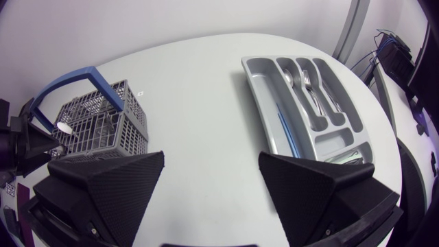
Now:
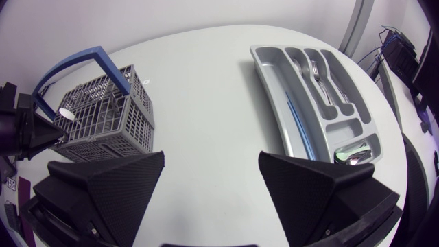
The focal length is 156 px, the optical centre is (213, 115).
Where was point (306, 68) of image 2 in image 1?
[297, 78]
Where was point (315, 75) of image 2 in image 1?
[307, 85]
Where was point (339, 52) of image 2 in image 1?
[332, 59]
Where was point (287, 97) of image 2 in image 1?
[277, 109]
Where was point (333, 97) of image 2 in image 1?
[325, 106]
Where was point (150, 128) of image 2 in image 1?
[144, 141]
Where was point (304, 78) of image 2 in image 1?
[295, 89]
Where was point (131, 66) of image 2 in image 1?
[124, 81]
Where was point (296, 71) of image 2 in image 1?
[287, 82]
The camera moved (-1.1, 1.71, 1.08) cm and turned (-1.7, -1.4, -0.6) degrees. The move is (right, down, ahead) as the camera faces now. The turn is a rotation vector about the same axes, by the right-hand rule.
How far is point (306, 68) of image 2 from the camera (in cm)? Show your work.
Match in image 1: (297, 78)
Lens distortion: too large to triangulate
Depth ≈ 34.8 cm
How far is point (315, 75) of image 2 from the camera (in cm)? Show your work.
Match in image 1: (307, 85)
Lens distortion: too large to triangulate
Depth ≈ 36.6 cm
